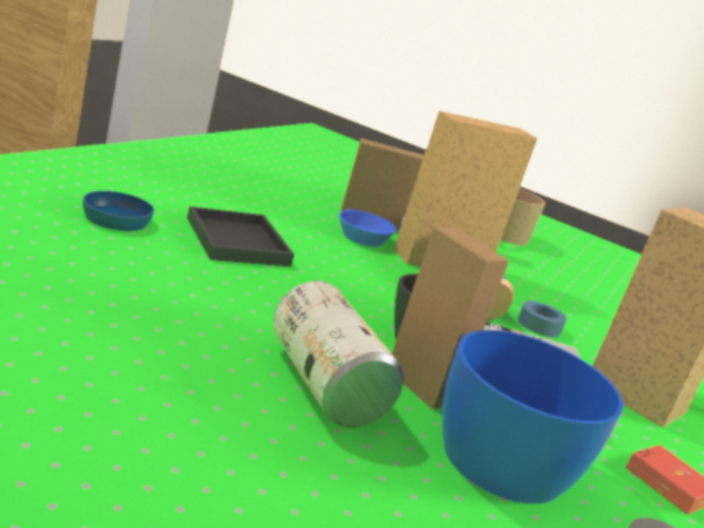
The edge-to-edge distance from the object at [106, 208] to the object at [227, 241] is 0.044 metres.
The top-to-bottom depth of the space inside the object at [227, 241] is 0.011 metres.
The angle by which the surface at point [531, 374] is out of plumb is 5°.
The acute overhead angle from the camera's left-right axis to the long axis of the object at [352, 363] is 66°.
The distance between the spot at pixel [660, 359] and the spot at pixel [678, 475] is 0.131 metres.
